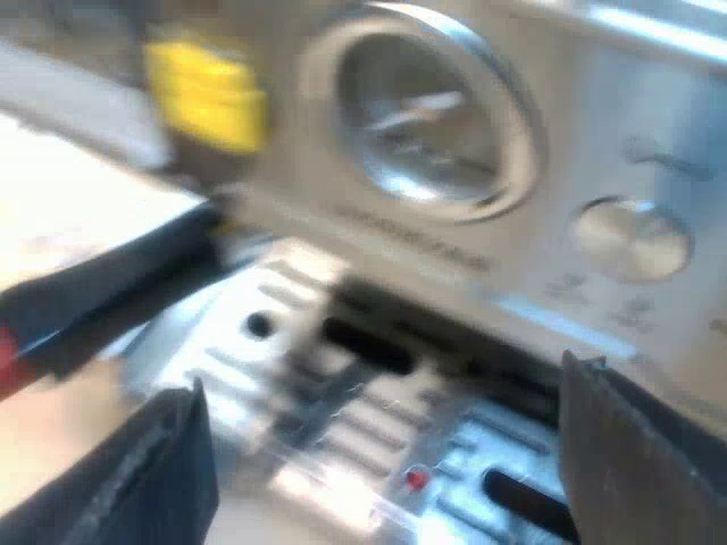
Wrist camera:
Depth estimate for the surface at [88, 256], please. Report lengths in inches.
approx. 18.4 inches
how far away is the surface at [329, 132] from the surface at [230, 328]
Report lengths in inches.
approx. 9.6 inches
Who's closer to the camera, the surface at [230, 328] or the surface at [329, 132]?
the surface at [329, 132]
